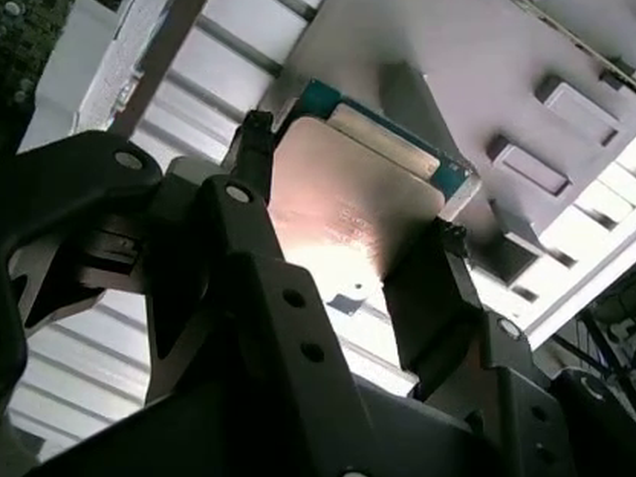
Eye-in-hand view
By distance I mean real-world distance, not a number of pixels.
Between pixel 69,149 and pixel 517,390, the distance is 0.082 metres.
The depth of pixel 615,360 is 1.242 metres.
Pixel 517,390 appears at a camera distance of 0.095 metres.
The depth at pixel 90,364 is 0.512 metres.
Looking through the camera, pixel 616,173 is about 0.422 metres away.
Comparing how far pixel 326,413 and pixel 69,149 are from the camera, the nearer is pixel 326,413.
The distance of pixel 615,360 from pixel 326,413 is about 1.336 metres.
